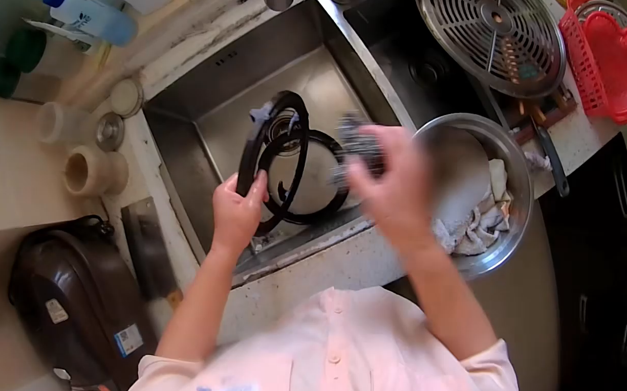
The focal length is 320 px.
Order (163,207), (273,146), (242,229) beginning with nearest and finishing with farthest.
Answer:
(242,229) → (163,207) → (273,146)

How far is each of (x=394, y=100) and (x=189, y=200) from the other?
1.397ft

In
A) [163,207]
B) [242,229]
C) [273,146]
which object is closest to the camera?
[242,229]

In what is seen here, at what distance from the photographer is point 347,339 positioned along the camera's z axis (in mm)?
319

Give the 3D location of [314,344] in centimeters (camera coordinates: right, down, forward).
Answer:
(0.6, 16.6, 32.3)

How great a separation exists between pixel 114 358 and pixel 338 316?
0.374 m

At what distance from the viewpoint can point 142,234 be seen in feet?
1.799

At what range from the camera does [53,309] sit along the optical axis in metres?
0.339

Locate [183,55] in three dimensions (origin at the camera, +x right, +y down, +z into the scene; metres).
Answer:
(-0.242, -0.279, 0.530)

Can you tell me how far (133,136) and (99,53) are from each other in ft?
0.637

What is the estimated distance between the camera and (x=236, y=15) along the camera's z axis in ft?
1.695

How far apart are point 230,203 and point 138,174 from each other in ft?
1.019

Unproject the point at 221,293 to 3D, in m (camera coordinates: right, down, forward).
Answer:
(-0.113, 0.123, 0.369)

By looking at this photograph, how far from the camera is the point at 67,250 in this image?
1.296 ft

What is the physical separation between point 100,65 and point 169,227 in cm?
36.6

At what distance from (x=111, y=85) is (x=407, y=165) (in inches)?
23.64

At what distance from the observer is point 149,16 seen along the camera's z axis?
1.488 feet

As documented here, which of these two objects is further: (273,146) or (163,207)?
(273,146)

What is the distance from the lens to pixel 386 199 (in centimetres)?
28.6

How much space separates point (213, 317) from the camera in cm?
36.4

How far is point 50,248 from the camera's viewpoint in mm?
383

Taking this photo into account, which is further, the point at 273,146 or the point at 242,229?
the point at 273,146
